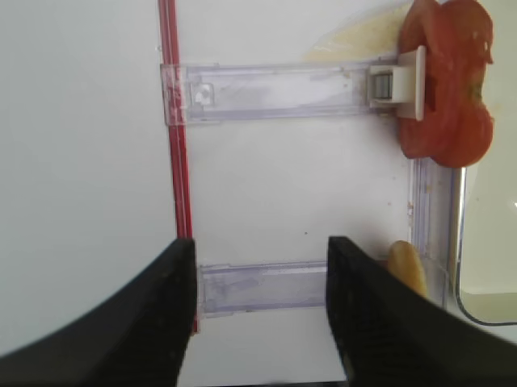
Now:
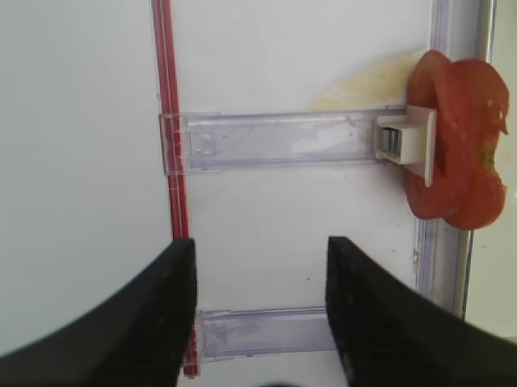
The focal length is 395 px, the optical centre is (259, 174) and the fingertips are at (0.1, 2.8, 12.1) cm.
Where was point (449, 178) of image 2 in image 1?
[438, 111]
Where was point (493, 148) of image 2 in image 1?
[480, 82]
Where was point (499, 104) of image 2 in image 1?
[484, 34]
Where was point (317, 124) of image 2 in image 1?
[312, 75]
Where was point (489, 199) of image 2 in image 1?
[478, 131]
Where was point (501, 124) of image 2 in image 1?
[486, 55]
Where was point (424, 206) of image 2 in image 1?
[415, 146]
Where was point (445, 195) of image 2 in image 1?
[435, 129]
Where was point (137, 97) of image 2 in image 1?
[139, 48]
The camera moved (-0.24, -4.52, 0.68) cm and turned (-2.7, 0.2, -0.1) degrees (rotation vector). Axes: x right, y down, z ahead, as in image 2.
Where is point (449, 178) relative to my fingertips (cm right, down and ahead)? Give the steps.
In image 1: (438, 111)
Lens distortion: small
Corrected for the turn = (438, 111) rotated by (2.7, -0.2, 0.1) degrees = (438, 92)
Shift in y = 92 − 178 = -86 px
Pixels from centre = 92 − 174 = -82 px
Depth = (focal length × move down − pixels from centre × move ahead) / shift = (395 × (-4.52) − (-82) × 0.68) / (-86) = (-1785.4 − (-55.76)) / (-86) = -1729.64 / (-86) = 20.1 cm
Right of the camera = (x − centre x) × depth / focal length = (449 − 259) × 20.1 / 395 = 9.7 cm
Down from the camera = (y − centre y) × depth / focal length = (178 − 174) × 20.1 / 395 = 0.2 cm
Offset = (right, down, depth) − fingertips = (9.7, 0.2, 20.1) − (0.1, 2.8, 12.1) = (9.6, -2.6, 8.0) cm
Would the fingertips close on that exact spot? no
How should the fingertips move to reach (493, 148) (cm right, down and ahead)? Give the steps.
In image 1: (480, 82)
Lens distortion: small
Corrected for the turn = (480, 82) rotated by (2.7, -0.2, 0.1) degrees = (481, 63)
Shift in y = 63 − 148 = -85 px
Pixels from centre = 63 − 174 = -111 px
Depth = (focal length × move down − pixels from centre × move ahead) / shift = (395 × (-4.52) − (-111) × 0.68) / (-85) = (-1785.4 − (-75.48)) / (-85) = -1709.92 / (-85) = 20.1 cm
Right of the camera = (x − centre x) × depth / focal length = (493 − 259) × 20.1 / 395 = 11.9 cm
Down from the camera = (y − centre y) × depth / focal length = (148 − 174) × 20.1 / 395 = -1.3 cm
Offset = (right, down, depth) − fingertips = (11.9, -1.3, 20.1) − (0.1, 2.8, 12.1) = (11.8, -4.1, 8.0) cm
Would the fingertips close on that exact spot? no
